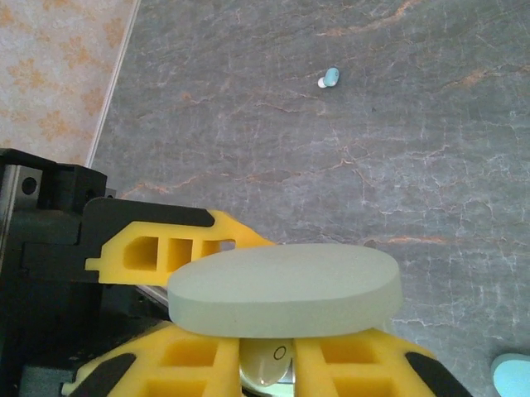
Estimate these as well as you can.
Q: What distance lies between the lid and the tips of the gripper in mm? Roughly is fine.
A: 28 mm.
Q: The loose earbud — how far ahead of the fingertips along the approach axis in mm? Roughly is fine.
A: 335 mm.
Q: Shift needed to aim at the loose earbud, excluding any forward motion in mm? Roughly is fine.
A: Right 72 mm, up 31 mm.
